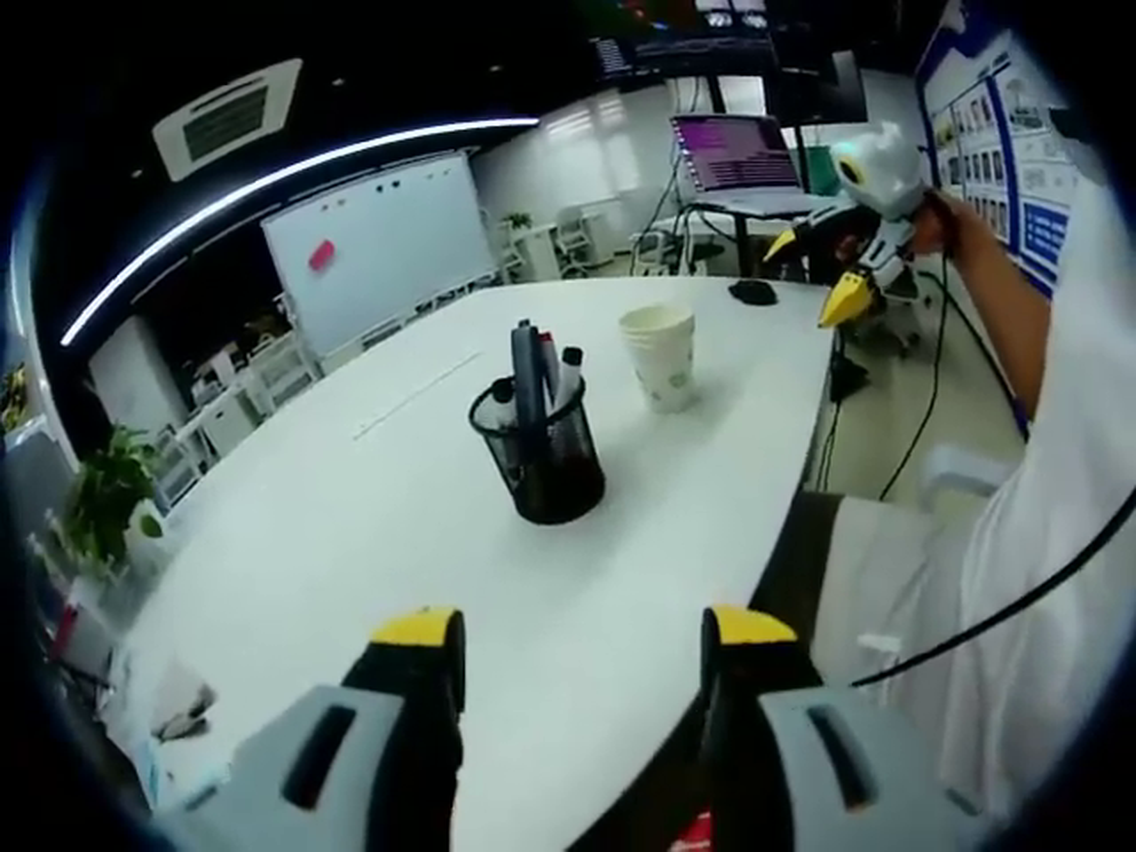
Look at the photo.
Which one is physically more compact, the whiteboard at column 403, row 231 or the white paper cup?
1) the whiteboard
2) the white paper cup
2
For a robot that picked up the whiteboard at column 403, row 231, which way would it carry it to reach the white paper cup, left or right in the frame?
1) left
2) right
2
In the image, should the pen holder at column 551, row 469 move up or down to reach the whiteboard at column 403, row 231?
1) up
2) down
1
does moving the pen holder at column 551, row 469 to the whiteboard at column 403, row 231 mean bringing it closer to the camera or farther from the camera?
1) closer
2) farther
2
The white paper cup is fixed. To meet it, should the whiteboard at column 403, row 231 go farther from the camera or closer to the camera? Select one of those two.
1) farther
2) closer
2
